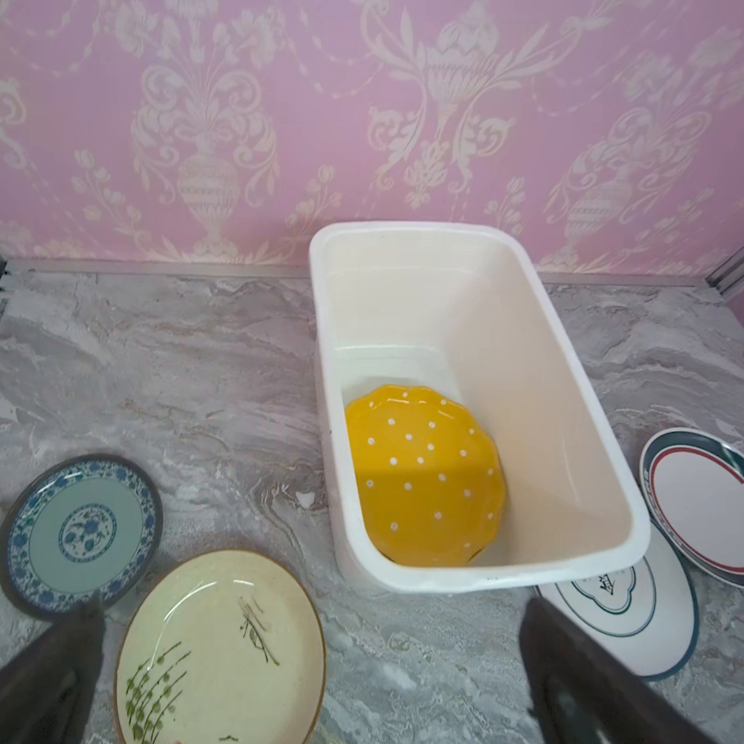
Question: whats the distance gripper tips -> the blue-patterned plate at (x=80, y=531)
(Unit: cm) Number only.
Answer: 42.7

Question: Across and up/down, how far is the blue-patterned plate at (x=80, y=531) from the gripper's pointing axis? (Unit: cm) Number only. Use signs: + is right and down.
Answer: [-23.1, 24.0]

